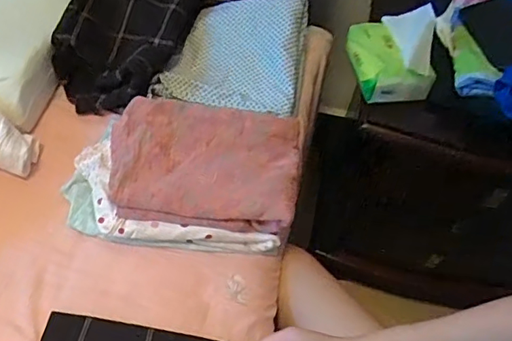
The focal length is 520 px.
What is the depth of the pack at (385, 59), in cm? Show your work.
Edges: (390, 15), (390, 103)
Real span: about 13.8 cm
Apparent span = 103 - 15 = 88 px
Depth = focal length * real span / apparent span = 520 * 13.8 / 88 = 81.5 cm
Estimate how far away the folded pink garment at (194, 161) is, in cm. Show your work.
Edges: (110, 152), (299, 182)
Real span: about 25.4 cm
Apparent span = sqrt((299 - 110)^2 + (182 - 152)^2) = 191 px
Depth = focal length * real span / apparent span = 520 * 25.4 / 191 = 69.2 cm
